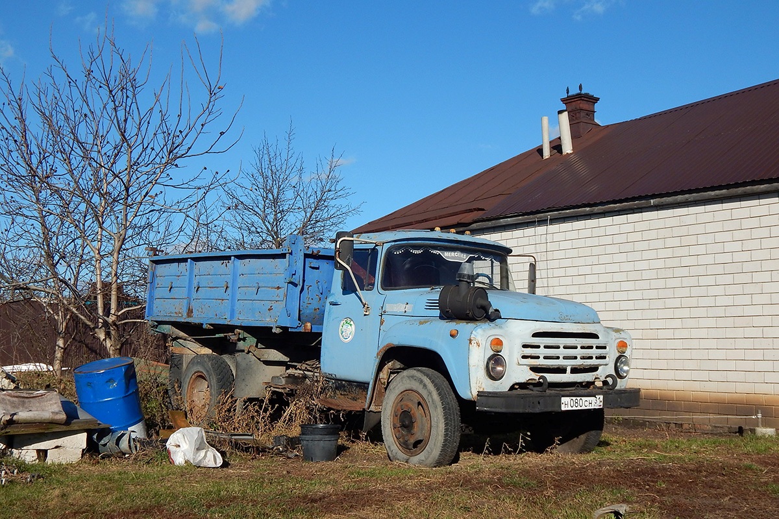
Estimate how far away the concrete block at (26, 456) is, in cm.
738.3
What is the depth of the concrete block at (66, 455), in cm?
753.5
